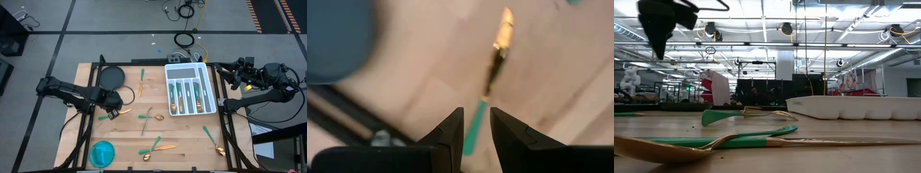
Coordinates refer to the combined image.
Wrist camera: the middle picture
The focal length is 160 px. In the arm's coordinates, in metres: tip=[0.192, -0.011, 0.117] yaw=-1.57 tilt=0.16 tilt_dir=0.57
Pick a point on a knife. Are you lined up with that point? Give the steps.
Knife: pixel (491, 82)
Going straight down, the gripper lands at: (476, 82)
Error right in the picture: about 0.023 m
Error up in the picture: about 0.000 m
Picture right, in the arm's axes = (cos(yaw), sin(yaw)) = (cos(-1.57), sin(-1.57)) = (0.001, -1.000)
Picture up, in the arm's axes = (-sin(yaw), cos(yaw)) = (1.000, 0.001)
Move = error right * picture right + error up * picture up = 0.023 * (0.001, -1.000) + 0.000 * (1.000, 0.001) = (0.000, -0.023) m
Goal = tip + move = (0.192, -0.011) + (0.000, -0.023) = (0.192, -0.034) m
Distance to move = sqrt(0.000^2 + (-0.023)^2) = 0.023 m
Lined up (within 0.02 m)? 0.023 >= 0.02, so no
